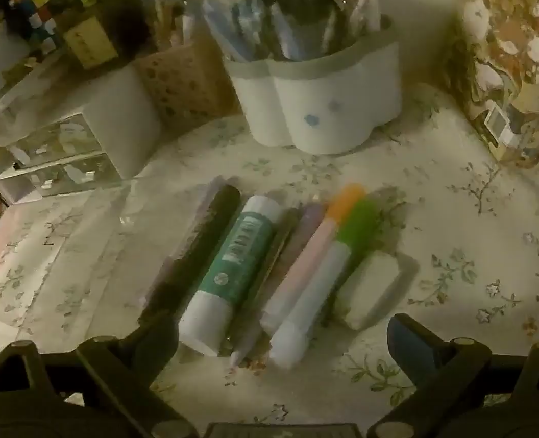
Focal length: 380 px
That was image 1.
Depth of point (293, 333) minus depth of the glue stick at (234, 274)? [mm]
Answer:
-32 millimetres
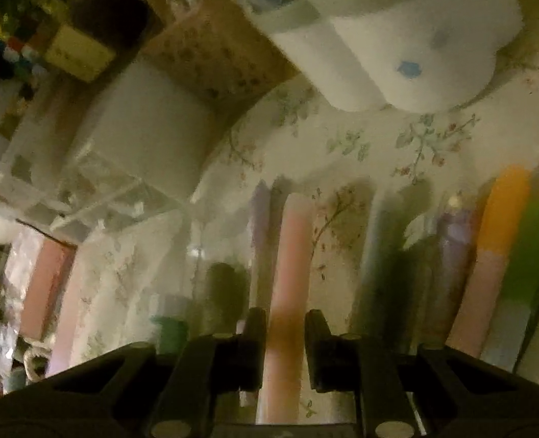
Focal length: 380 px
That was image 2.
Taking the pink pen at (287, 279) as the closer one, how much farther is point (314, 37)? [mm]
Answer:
37 millimetres
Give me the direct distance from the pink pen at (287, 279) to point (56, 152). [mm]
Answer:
245 millimetres
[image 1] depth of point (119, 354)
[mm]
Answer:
87 millimetres
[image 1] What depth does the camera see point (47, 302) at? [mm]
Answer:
280 millimetres
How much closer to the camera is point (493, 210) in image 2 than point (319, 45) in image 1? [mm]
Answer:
133 millimetres
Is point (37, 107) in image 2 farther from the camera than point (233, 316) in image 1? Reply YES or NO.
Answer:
YES
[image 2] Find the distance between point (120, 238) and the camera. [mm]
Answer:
342 millimetres
